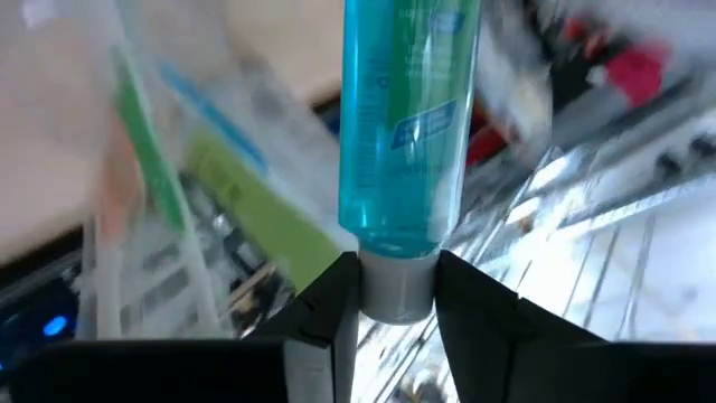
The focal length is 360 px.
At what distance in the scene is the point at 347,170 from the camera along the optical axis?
0.271ft

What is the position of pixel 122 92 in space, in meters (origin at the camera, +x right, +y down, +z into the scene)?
(-0.137, -0.065, 0.208)

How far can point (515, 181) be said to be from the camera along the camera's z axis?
3898 mm

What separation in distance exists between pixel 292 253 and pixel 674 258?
12.984 ft

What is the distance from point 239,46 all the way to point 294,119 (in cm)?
6.2

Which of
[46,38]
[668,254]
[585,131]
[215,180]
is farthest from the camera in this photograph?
[585,131]

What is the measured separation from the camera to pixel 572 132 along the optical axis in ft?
11.500

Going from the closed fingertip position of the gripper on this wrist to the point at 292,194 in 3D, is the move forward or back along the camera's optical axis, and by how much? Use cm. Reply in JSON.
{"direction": "forward", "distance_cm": 14.6}

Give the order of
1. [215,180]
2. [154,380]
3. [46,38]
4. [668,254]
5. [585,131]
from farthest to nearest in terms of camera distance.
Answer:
1. [585,131]
2. [668,254]
3. [215,180]
4. [46,38]
5. [154,380]

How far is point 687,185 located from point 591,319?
55.91 inches

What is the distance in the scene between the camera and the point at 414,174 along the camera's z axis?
0.077 metres

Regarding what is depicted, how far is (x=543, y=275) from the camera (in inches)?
142.25

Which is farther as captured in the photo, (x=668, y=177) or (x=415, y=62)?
(x=668, y=177)

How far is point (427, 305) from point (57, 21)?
0.614ft

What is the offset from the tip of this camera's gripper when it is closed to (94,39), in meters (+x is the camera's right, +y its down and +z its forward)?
(-0.136, -0.096, 0.061)

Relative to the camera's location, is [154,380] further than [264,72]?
No

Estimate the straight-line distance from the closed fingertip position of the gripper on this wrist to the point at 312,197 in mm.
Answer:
155

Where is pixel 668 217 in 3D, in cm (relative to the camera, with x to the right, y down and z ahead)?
(268.8, 11.5, 313.2)

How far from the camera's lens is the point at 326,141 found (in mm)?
283

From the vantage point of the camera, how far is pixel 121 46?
0.184 meters

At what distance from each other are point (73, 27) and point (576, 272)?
4031mm

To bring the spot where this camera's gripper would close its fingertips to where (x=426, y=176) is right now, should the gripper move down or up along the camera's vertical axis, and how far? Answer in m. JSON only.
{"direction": "up", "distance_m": 0.025}

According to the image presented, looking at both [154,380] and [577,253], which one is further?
[577,253]

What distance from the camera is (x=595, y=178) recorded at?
347.1 cm

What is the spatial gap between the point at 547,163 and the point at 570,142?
0.931 feet

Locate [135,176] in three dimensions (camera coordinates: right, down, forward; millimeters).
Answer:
(-160, -20, 257)

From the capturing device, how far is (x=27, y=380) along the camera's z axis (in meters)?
0.036
